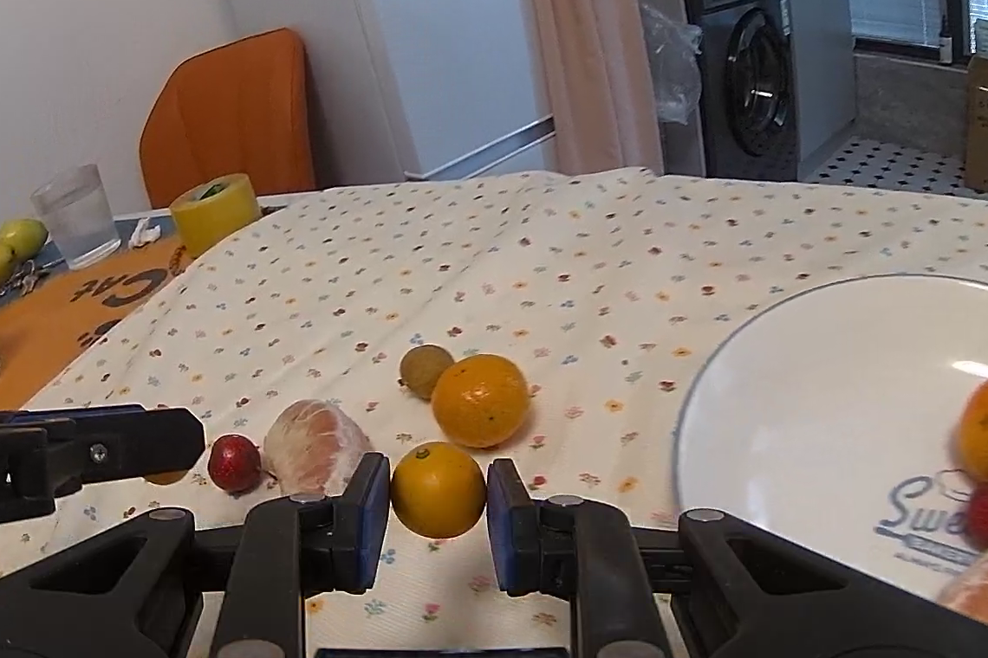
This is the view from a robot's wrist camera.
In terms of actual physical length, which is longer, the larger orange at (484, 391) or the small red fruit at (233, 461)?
larger orange
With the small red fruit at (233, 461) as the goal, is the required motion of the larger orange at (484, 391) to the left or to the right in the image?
left
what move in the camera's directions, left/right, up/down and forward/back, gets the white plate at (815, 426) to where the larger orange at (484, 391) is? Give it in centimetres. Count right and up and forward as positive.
(-12.5, 1.2, 4.3)
